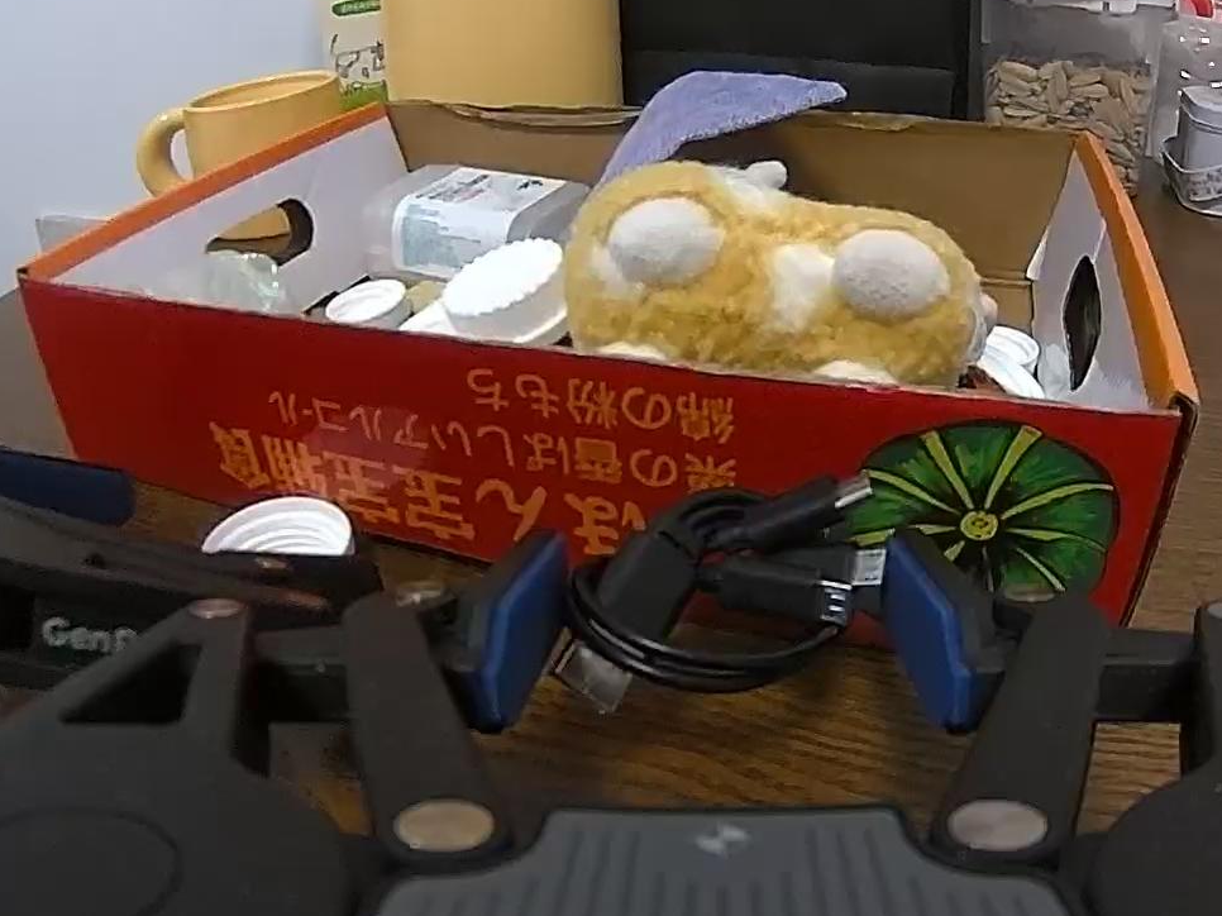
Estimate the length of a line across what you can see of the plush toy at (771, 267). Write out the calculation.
Actual span ≈ 9.5 cm
Opposite edges: (567, 250), (978, 285)
Span in the image = sqrt((978 - 567)^2 + (285 - 250)^2) = 412 px
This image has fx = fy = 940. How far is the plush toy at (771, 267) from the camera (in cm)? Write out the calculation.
Depth = focal length * actual span / span in the image = 940 * 9.5 / 412 = 21.7 cm
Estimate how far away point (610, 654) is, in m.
0.129
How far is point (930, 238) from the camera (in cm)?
20.6
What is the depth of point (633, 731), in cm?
18.4
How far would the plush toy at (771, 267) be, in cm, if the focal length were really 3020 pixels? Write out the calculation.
Depth = focal length * actual span / span in the image = 3020 * 9.5 / 412 = 69.6 cm
